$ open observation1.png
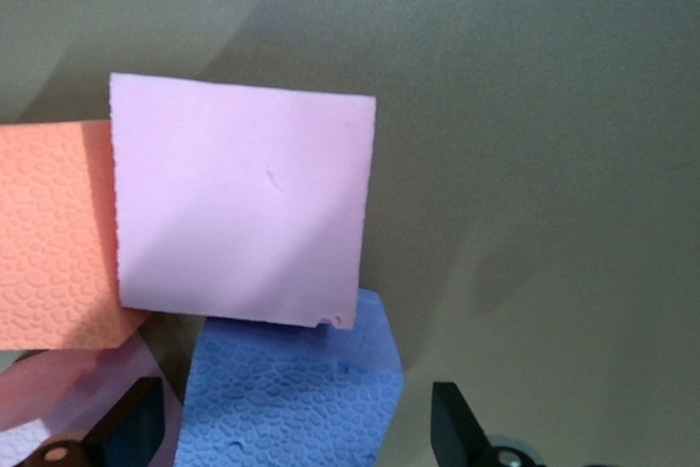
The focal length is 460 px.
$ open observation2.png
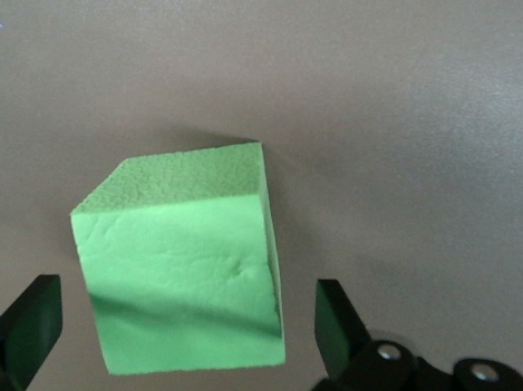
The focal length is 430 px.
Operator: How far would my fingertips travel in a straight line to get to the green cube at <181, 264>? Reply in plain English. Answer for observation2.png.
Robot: The Euclidean distance from the gripper fingertips to the green cube at <181, 264> is 1.5 inches.
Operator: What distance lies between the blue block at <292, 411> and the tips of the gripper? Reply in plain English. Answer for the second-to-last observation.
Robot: Straight-line range from the fingertips to the blue block at <292, 411>: 1.4 inches.
